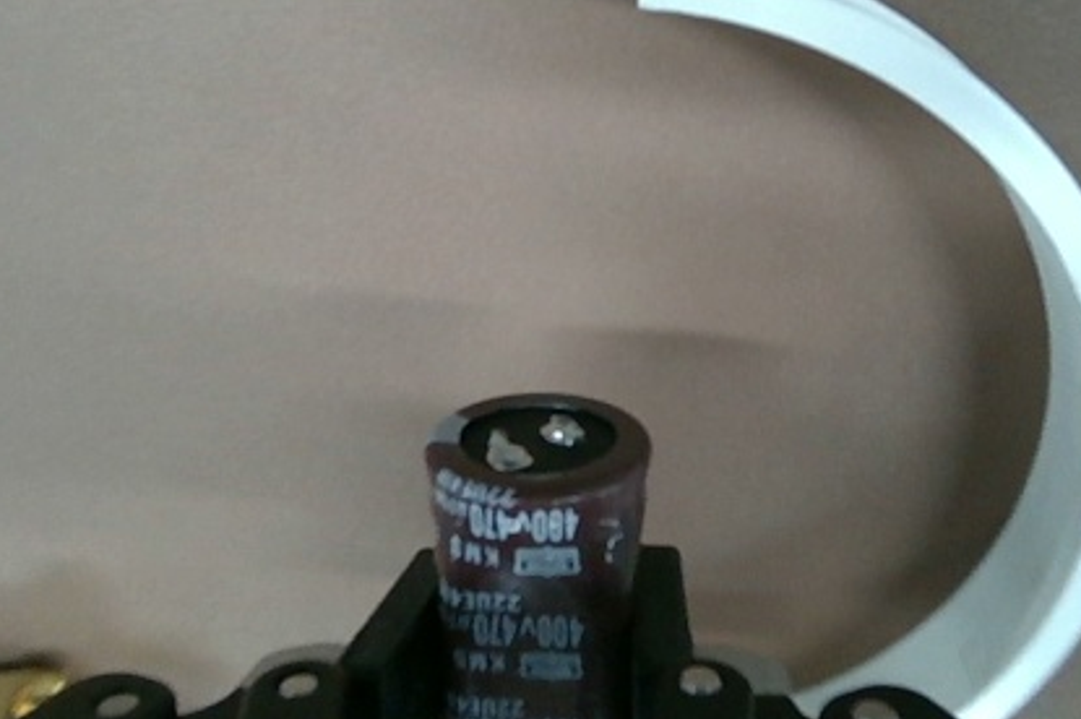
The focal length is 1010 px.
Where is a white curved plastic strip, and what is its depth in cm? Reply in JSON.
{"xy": [985, 652], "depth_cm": 17.8}
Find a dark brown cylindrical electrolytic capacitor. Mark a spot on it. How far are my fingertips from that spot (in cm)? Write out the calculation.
Where the fingertips would meet: at (538, 640), depth ≈ 16.4 cm
Dark brown cylindrical electrolytic capacitor: at (537, 475), depth ≈ 12.6 cm
Forward = object depth - fingertip depth = 12.6 - 16.4 = -3.8 cm
Right of the fingertips ≈ 0.2 cm
Down from the fingertips ≈ -3.5 cm
Straight-line distance = √(forward² + right² + down²) = √((-3.8)² + 0.2² + (-3.5)²) = 5.2 cm
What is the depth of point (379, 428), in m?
0.193
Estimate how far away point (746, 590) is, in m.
0.199
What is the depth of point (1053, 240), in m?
0.143
